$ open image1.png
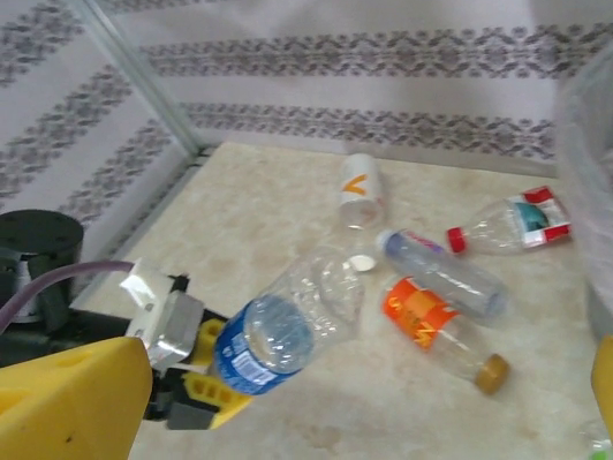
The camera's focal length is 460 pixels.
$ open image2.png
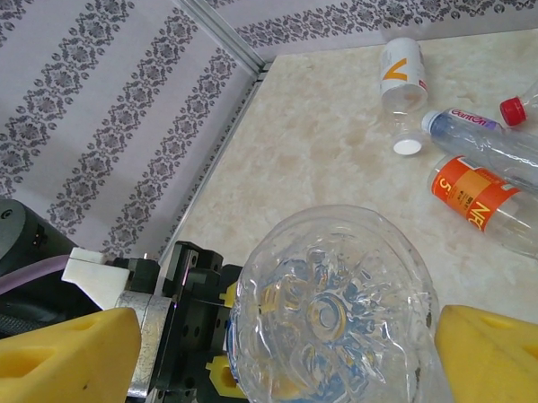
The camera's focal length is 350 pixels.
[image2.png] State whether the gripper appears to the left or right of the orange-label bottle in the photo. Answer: left
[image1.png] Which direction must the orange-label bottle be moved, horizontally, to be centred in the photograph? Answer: left
